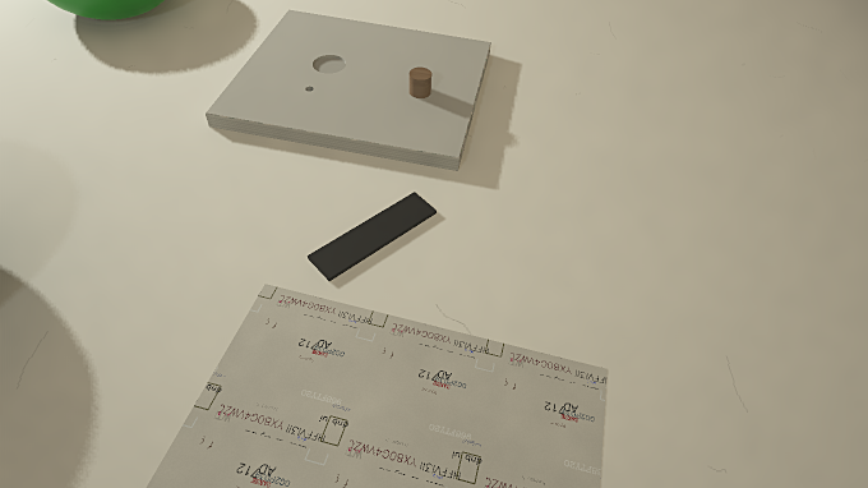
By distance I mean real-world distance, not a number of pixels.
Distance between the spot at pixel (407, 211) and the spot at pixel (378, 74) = 15.1 cm
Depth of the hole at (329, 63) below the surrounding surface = 0.3 cm
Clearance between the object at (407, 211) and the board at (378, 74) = 3.2 cm
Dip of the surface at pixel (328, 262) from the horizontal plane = 0 deg
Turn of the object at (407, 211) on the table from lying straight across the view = 42 deg
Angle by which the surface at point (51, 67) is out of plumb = 90 deg
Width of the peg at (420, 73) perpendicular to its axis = 1.8 cm
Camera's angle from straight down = 39 deg
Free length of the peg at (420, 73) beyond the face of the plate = 1.8 cm
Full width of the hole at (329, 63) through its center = 2.8 cm
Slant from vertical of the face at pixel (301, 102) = 90 deg
